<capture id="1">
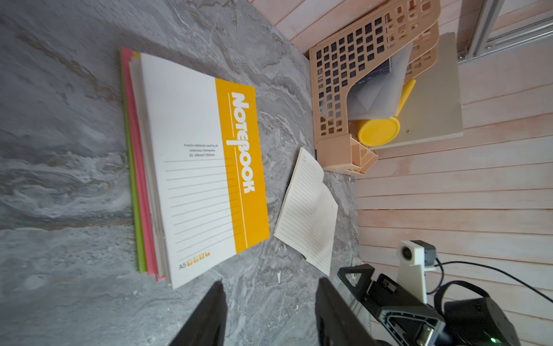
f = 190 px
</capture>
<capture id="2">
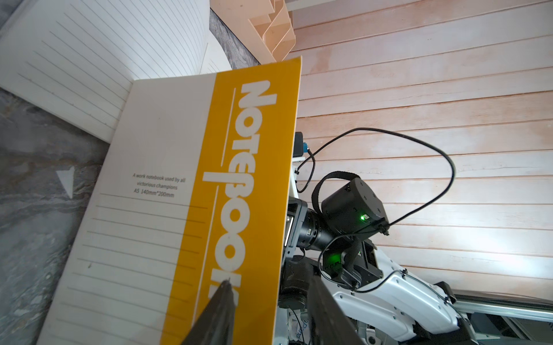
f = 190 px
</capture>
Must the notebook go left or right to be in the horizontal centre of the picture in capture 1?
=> Right
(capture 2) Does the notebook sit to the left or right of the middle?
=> Left
